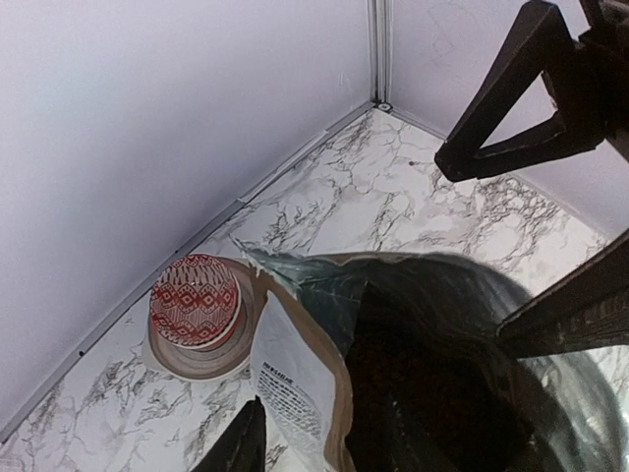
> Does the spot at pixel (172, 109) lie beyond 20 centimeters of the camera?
Yes.
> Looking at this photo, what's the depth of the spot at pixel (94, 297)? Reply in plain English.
The depth is 44.6 centimeters.
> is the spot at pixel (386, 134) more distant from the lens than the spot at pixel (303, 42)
Yes.
